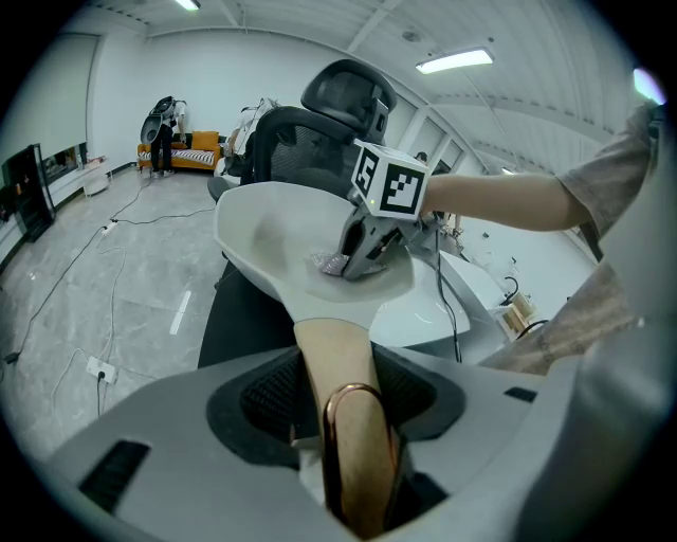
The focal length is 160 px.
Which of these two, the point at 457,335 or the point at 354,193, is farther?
the point at 457,335

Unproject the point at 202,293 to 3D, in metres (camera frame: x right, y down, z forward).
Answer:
(-0.876, 0.157, 0.849)

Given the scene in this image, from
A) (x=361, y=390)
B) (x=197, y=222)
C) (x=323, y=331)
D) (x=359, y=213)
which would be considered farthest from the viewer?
(x=197, y=222)

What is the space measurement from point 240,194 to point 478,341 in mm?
635

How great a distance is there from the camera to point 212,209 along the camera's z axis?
59.69 inches

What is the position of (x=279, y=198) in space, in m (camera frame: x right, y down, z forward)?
(-0.117, -0.145, 0.297)

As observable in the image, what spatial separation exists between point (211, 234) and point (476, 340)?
1879mm

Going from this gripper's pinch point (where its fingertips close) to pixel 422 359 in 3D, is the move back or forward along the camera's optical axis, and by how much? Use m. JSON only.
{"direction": "back", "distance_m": 0.031}

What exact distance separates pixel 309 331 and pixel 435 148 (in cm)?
477.8

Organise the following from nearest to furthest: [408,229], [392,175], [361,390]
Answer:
[361,390], [392,175], [408,229]

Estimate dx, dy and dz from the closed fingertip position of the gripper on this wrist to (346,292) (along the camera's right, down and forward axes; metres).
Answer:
(0.006, -0.017, 0.136)

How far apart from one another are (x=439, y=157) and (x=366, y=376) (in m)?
4.73

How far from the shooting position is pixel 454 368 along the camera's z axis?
0.199ft

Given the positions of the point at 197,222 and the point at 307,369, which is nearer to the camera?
the point at 307,369

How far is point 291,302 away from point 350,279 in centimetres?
15.3

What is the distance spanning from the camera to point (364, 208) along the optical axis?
0.23 metres

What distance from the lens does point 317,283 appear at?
24.8 cm

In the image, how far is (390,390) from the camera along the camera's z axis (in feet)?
0.28

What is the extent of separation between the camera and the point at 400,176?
5.93 inches

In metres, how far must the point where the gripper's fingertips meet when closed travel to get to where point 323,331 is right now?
0.02

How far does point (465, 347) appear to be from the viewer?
0.30 metres

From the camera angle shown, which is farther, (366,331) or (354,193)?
(354,193)

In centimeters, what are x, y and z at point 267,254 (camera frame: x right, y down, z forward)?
(-11.5, -2.5, 24.8)

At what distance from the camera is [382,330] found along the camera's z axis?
25.5 centimetres

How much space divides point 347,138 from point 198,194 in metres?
2.41

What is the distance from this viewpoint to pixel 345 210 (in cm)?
35.3

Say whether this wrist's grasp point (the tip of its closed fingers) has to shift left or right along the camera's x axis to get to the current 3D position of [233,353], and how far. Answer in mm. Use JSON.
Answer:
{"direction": "left", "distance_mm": 121}
